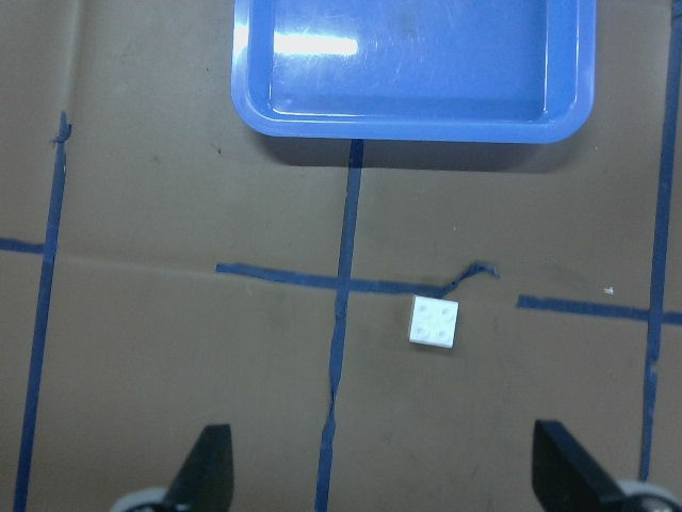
The z-distance from the camera to the surface at [416, 154] is 39.0 cm.
From where the picture was taken, the surface at [101, 280] is about 39.8 cm away.
The surface at [451, 244] lies at roughly 38.6 cm from the camera.
